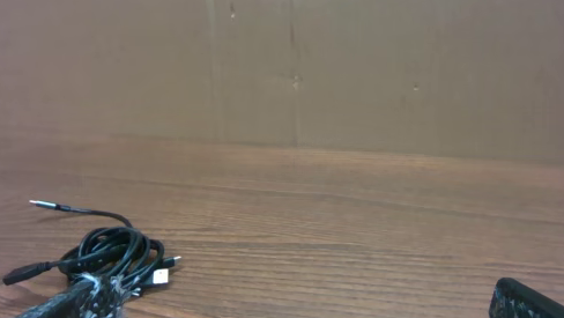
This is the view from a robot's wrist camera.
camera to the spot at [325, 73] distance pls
596mm, roughly.
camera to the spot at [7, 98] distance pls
809mm, roughly.
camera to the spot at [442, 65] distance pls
540mm, roughly.
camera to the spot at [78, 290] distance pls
83mm, roughly.
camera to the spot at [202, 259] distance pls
399mm, roughly.
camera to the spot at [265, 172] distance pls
573mm, roughly.
